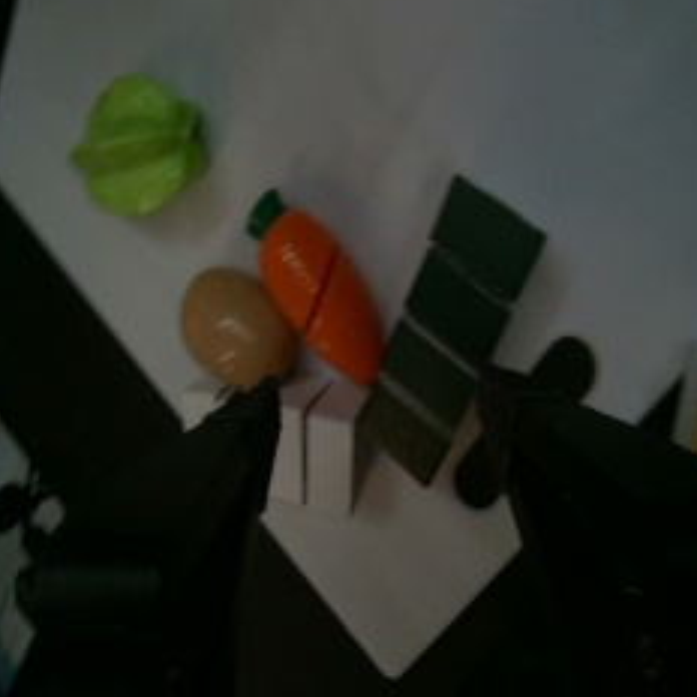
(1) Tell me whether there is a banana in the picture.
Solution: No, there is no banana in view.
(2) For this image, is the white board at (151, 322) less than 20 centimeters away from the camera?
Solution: No.
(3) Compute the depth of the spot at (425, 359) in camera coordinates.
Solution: Roughly 18.8 centimeters from the viewpoint.
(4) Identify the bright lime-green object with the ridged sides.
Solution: It looks like a toy star fruit.
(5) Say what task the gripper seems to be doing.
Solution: Handling toy food on a table
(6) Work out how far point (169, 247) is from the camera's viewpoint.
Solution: 27.7 centimeters from the camera.
